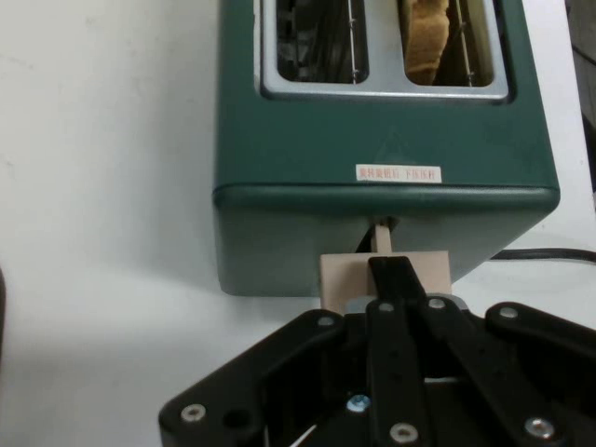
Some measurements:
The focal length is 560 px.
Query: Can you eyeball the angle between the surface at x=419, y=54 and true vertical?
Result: 13 deg
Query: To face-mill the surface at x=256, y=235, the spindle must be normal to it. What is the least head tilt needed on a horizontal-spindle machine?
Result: 2 deg
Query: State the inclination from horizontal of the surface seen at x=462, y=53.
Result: 80 deg
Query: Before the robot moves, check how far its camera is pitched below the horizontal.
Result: 69 deg
